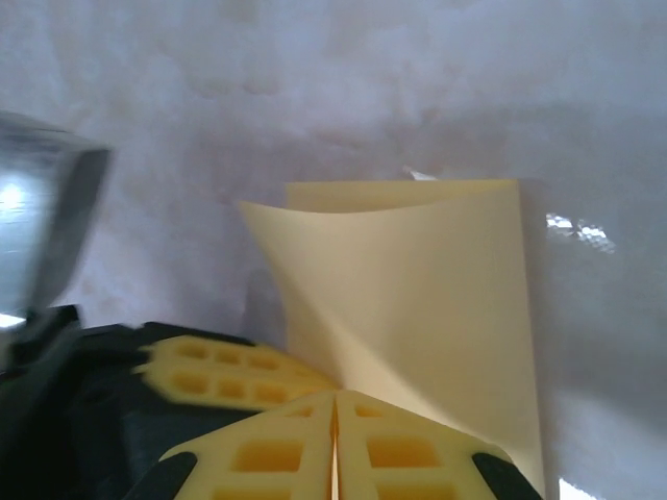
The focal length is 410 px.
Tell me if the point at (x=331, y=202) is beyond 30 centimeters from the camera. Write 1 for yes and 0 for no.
0

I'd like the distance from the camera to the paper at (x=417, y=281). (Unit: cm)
11.6 centimeters or so.

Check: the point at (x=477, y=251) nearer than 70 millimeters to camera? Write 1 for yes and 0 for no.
0

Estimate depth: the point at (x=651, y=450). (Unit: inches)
3.5 inches from the camera.

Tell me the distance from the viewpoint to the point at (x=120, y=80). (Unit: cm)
It's 20.0 centimeters away.

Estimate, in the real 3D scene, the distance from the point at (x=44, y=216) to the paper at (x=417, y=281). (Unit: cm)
Looks like 8.8 centimeters.

